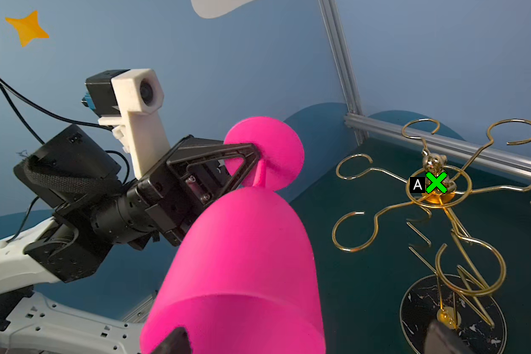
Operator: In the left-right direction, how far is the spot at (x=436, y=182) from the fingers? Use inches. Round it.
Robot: 6 inches right
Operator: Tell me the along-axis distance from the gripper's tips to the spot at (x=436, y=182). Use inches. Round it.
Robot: around 8 inches
